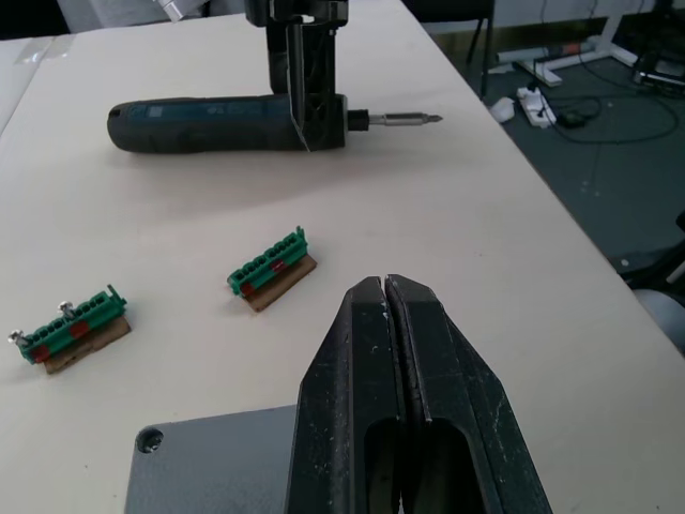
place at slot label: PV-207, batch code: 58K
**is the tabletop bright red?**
no, it's white.

**Between the spot at pixel (306,134) and the spot @ (209,471), which is at greater depth? Answer in a sentence.**
The spot at pixel (306,134) is the farther one.

**Order the spot at pixel (176,144) and the spot at pixel (19,383) by distance to the camera: which is closest? Tell me briefly.**
The spot at pixel (19,383), it seems.

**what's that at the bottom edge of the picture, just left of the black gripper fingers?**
it's a flat grey plate with a hole near its corner.

**What's the camera depth reading for the spot at pixel (280,152), in meters? Answer in a sentence.**
Its depth is about 0.29 metres.

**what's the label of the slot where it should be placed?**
it should go to the slot labeled PV-207.

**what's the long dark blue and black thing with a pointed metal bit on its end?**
it's an electric screwdriver.

